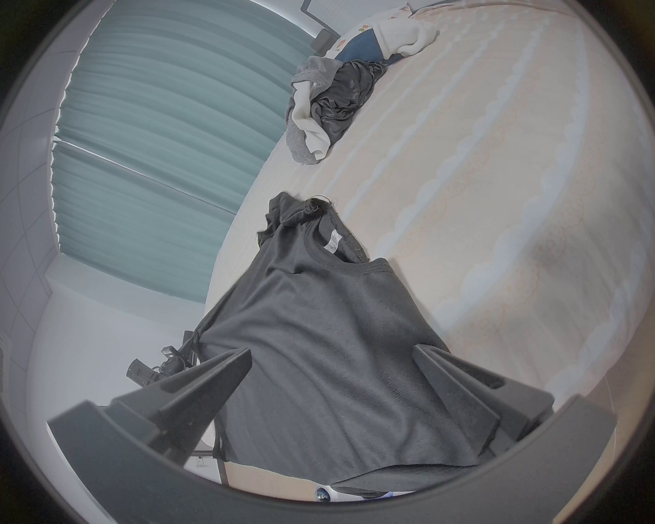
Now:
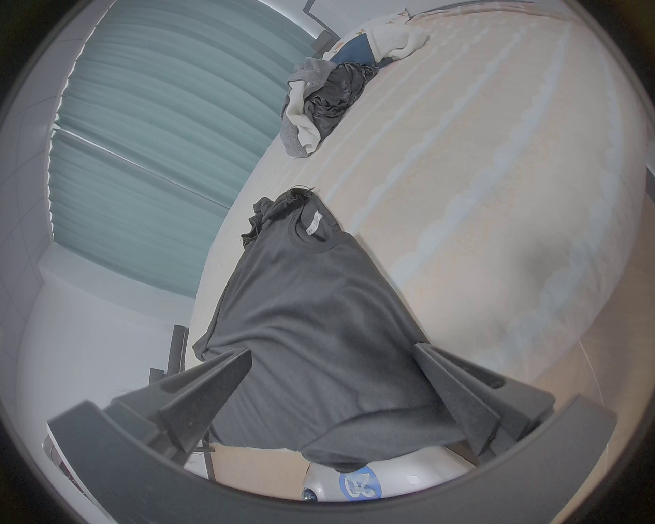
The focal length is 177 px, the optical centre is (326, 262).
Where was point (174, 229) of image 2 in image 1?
[181, 236]
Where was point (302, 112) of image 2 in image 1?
[309, 115]
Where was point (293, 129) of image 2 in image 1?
[300, 134]
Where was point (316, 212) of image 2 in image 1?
[334, 231]
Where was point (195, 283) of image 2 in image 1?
[204, 289]
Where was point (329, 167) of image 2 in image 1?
[343, 178]
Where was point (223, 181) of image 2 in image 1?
[228, 186]
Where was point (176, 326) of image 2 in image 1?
[186, 332]
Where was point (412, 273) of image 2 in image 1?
[454, 321]
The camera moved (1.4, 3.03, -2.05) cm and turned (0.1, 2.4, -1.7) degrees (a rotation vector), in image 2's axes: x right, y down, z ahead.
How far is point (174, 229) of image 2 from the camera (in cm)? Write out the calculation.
Same point in image 1: (181, 236)
Lens distortion: too large to triangulate
Depth by eye ≈ 154.1 cm
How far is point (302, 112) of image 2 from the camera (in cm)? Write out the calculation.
Same point in image 1: (309, 115)
Lens distortion: too large to triangulate
Depth by eye ≈ 28.7 cm
